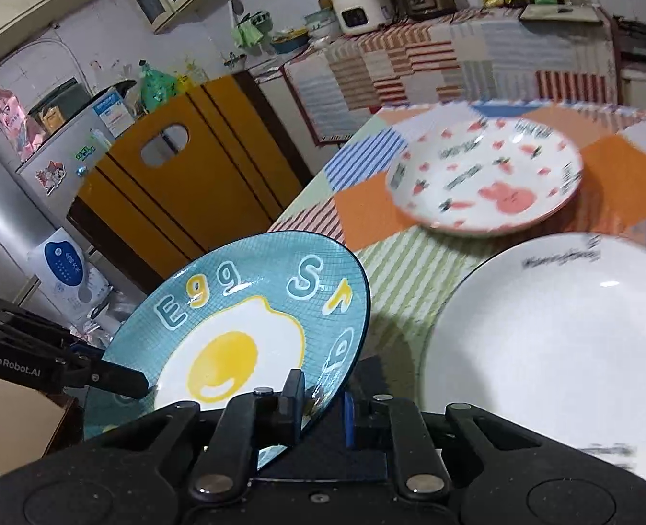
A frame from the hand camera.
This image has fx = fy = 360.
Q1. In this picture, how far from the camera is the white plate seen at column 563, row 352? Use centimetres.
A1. Its depth is about 17 centimetres.

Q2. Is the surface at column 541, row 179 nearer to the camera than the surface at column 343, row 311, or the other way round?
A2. The surface at column 343, row 311, it seems.

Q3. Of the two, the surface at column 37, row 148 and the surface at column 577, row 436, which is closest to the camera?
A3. The surface at column 577, row 436 sits closer.

